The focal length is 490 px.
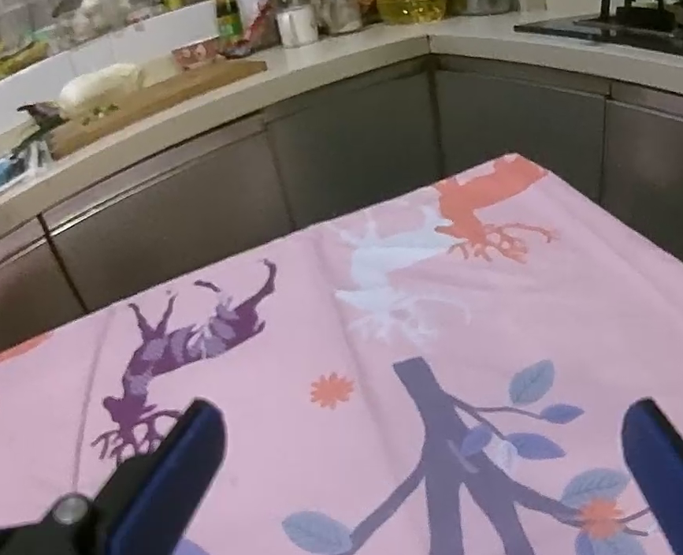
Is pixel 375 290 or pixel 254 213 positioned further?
pixel 254 213

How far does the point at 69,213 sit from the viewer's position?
2.016 feet

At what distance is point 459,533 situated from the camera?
0.244m

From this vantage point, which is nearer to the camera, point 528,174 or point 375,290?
point 375,290

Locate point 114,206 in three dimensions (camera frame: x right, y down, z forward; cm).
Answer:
(-33.5, -10.1, 65.1)

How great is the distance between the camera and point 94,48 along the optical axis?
0.954 meters

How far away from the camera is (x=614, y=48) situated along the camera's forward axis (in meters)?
0.596

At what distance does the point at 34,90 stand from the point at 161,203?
575 mm

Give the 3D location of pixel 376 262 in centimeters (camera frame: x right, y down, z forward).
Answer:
(3.3, -1.4, 46.5)

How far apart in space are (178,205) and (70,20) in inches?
26.52

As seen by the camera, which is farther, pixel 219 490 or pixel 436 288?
pixel 436 288

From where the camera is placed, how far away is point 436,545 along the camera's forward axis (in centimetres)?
24.1

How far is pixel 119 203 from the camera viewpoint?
2.149 ft

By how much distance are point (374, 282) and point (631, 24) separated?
2.384 feet

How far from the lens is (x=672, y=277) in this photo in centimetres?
34.8

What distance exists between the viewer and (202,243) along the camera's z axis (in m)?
0.761

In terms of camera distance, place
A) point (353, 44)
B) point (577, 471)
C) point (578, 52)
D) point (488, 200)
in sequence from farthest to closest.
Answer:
1. point (353, 44)
2. point (578, 52)
3. point (488, 200)
4. point (577, 471)

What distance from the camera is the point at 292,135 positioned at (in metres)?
0.794

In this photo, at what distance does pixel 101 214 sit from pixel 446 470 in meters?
0.590

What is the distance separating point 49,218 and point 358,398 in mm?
530

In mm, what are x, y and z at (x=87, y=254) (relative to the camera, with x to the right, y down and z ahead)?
(-378, -33, 649)

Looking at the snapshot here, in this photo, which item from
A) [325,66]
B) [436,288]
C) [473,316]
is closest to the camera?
[473,316]

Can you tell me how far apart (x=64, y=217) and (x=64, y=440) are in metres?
0.368
